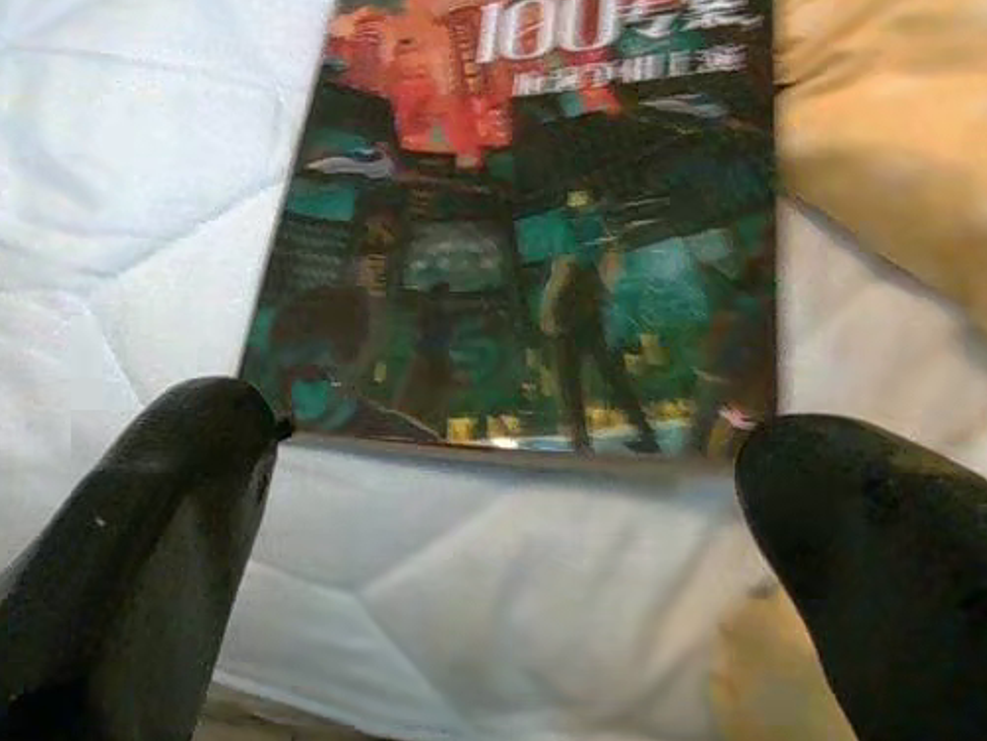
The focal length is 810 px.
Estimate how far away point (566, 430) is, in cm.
20.0
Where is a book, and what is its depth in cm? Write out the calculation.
Position in the image: (521, 255)
Opposite edges: (288, 181), (773, 181)
Apparent span = 773 - 288 = 485 px
Real span ~ 13.8 cm
Depth = focal length * real span / apparent span = 810 * 13.8 / 485 = 23.0 cm
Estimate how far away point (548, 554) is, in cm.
21.9
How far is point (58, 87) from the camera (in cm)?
27.7
